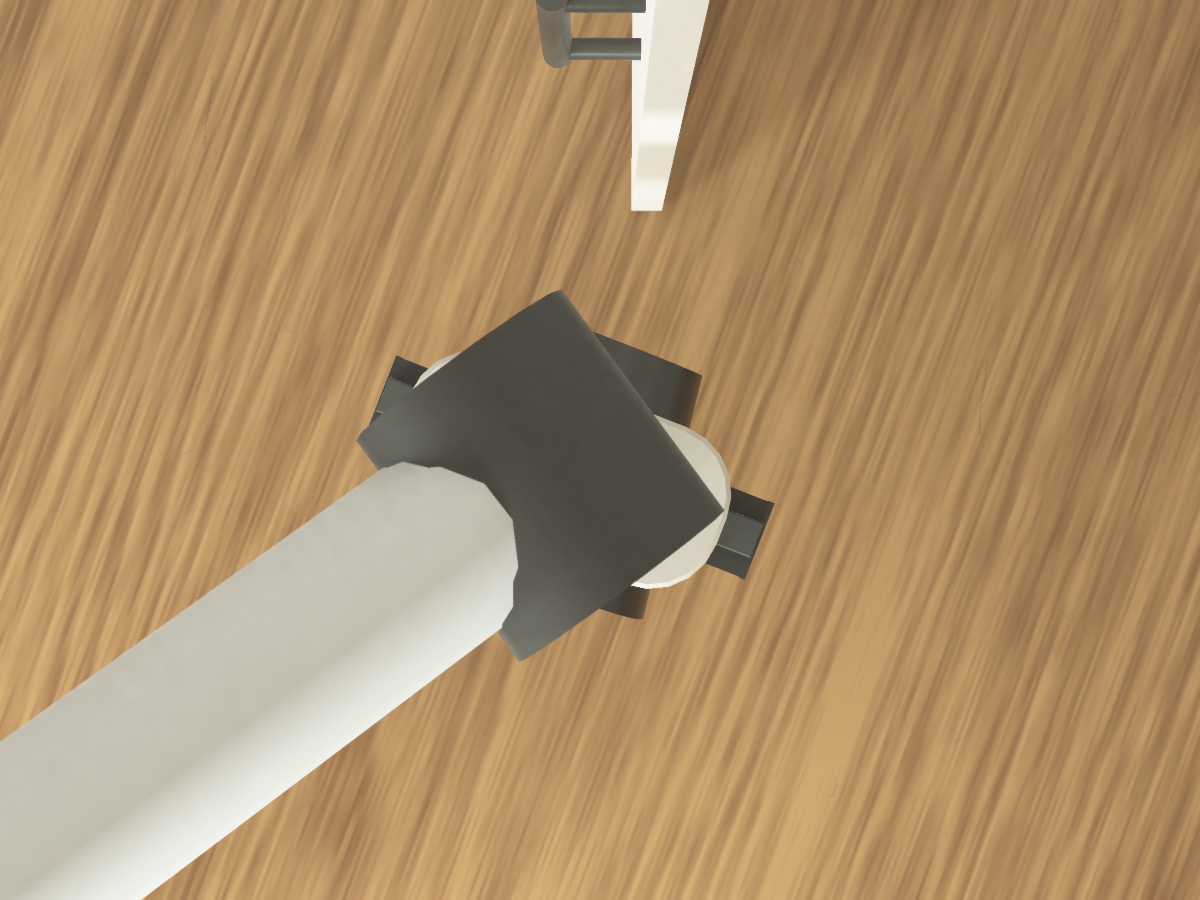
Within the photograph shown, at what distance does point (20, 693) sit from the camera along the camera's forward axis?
123.5cm

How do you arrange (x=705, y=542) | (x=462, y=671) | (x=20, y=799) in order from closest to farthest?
(x=20, y=799), (x=705, y=542), (x=462, y=671)

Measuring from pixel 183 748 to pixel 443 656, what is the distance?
0.236 feet

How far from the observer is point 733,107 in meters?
1.238

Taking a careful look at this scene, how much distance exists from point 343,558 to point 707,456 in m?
0.186

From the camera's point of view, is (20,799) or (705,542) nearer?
(20,799)

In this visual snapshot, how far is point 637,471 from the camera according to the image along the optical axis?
2.212 feet

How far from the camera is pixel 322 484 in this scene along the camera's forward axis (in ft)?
4.054

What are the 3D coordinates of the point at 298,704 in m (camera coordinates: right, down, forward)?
(-0.074, 0.062, 0.649)

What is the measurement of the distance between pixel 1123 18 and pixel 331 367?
0.403m

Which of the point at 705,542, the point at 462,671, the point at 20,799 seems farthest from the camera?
the point at 462,671

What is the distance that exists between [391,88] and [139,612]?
0.887 feet

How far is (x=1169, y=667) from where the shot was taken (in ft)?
4.051

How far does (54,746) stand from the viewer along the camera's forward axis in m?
0.634

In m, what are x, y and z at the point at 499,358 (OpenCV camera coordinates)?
(-0.025, -0.023, 0.669)

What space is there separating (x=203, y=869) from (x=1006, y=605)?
392 mm

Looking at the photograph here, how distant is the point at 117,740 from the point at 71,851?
2.8 centimetres

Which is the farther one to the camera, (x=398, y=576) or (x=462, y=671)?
(x=462, y=671)

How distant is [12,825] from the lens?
62.3 cm

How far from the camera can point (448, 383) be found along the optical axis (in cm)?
66.8

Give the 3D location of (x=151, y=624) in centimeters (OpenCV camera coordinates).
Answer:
(-20.8, 8.1, 123.5)

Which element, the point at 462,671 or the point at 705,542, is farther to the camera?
the point at 462,671

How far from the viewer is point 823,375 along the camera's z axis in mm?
1236
